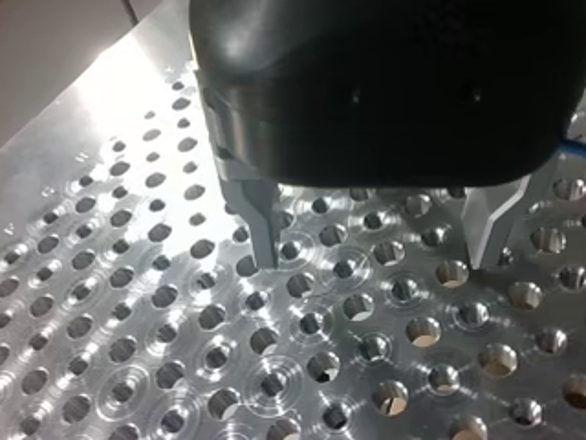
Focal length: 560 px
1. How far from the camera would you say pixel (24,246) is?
21.5 cm
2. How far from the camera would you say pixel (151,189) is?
21.6 cm
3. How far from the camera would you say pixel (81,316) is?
18.5 cm
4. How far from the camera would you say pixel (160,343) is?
16.9 cm
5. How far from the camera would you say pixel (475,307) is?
14.7 cm
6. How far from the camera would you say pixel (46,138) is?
25.8 cm
